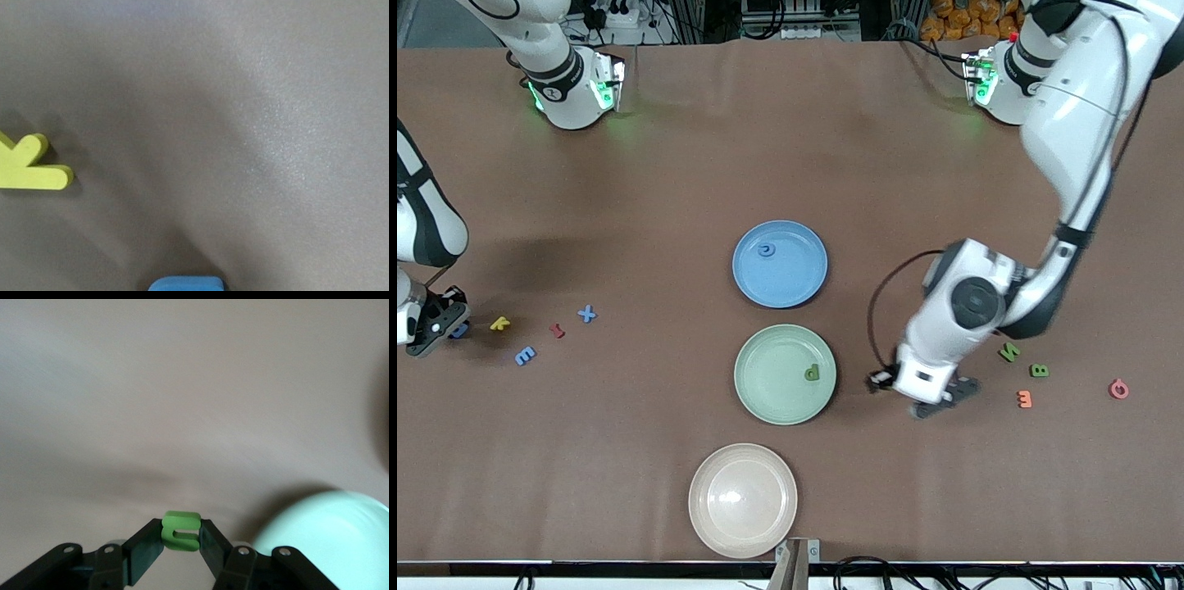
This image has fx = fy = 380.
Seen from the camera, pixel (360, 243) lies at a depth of 15.1 centimetres.
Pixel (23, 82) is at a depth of 14.1 centimetres.
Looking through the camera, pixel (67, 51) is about 14.0 centimetres away.
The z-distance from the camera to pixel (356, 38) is 14.0 centimetres.
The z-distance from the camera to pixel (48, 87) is 14.2 centimetres.
